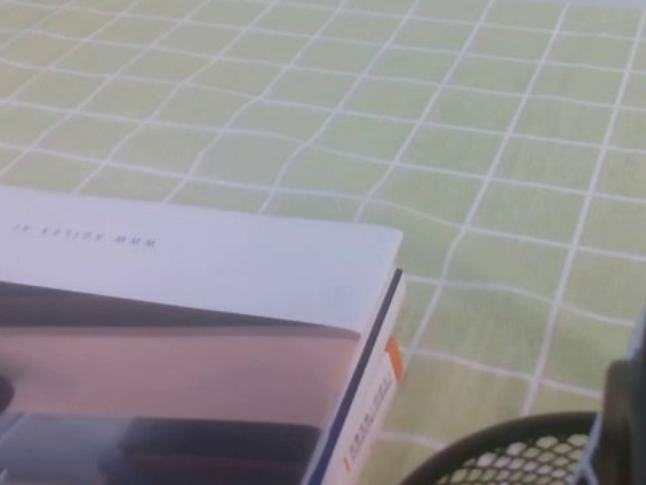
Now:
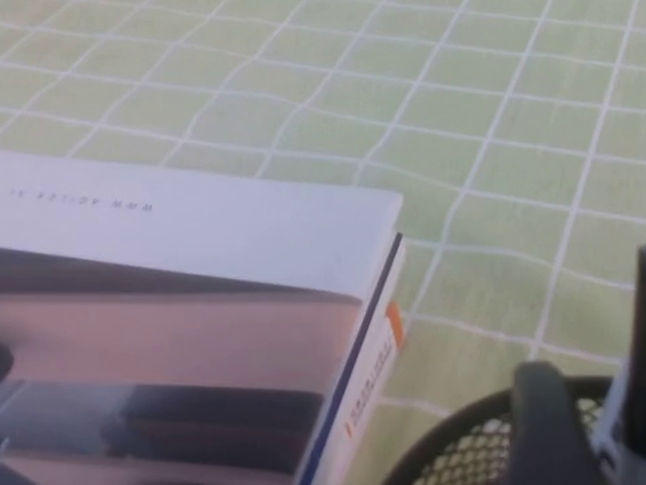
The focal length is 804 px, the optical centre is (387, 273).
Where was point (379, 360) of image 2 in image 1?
[379, 395]
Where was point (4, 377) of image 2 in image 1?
[4, 409]
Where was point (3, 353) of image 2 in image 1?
[3, 385]
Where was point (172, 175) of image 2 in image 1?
[176, 210]
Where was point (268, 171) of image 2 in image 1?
[272, 208]
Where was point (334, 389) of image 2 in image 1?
[331, 422]
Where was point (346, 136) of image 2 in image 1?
[348, 174]
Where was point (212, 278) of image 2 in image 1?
[213, 311]
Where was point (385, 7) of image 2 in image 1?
[388, 49]
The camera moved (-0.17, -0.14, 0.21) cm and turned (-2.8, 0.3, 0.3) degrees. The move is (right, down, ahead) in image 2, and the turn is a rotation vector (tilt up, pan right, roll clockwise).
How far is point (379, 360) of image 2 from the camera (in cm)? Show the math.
In image 1: (379, 395)
Lens distortion: small
Corrected for the turn = (379, 395) rotated by (2.8, -0.3, -0.3) degrees = (375, 355)
Parallax in y = 355 - 360 = -5 px, too small to triangulate
Depth ≈ 28.2 cm
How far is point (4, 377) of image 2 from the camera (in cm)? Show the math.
In image 1: (4, 409)
Lens distortion: small
Corrected for the turn = (4, 409) rotated by (2.8, -0.3, -0.3) degrees = (2, 371)
Parallax in y = 371 - 377 = -6 px, too small to triangulate
Depth ≈ 20.8 cm
